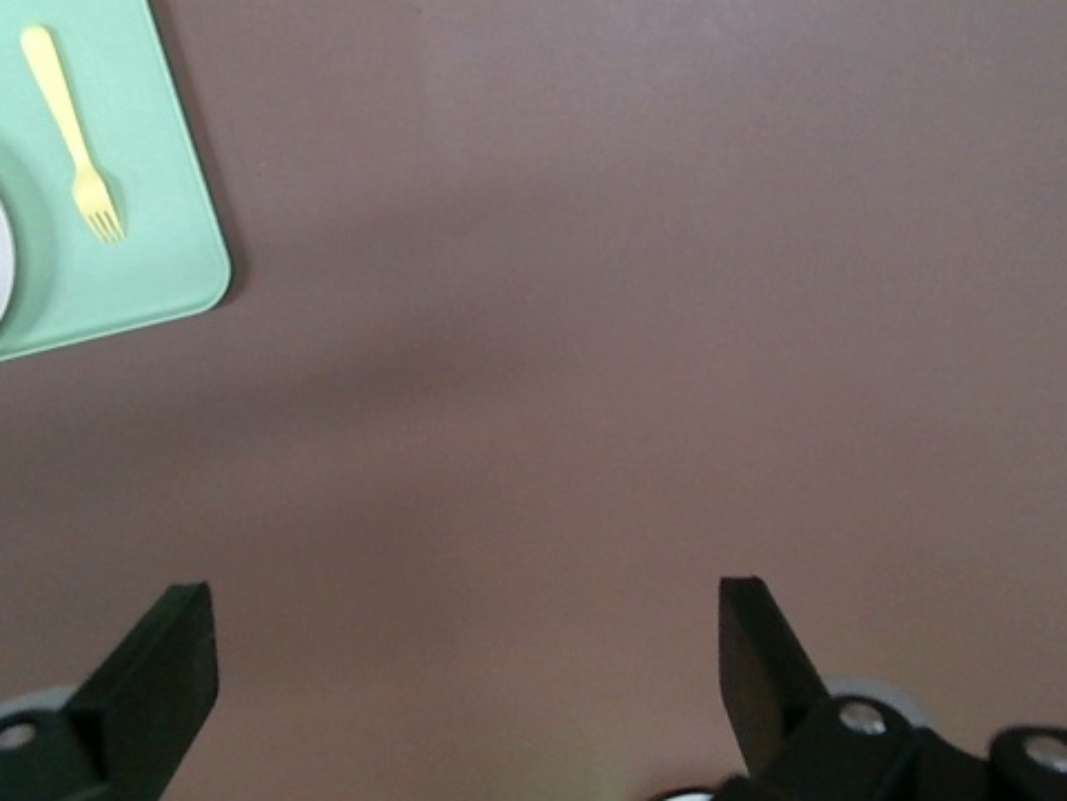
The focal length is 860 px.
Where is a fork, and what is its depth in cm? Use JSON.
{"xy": [92, 198], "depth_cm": 61.9}
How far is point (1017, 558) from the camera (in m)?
0.663
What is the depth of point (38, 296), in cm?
63.9
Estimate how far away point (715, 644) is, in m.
0.688
